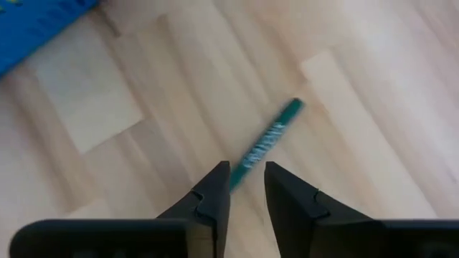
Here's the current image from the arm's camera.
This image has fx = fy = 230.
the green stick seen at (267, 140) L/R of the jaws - Right
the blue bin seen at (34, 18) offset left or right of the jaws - Left: 4.0in
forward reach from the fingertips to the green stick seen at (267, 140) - 1.0in
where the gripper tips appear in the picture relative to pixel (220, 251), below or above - Above
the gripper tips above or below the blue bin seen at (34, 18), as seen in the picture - Below
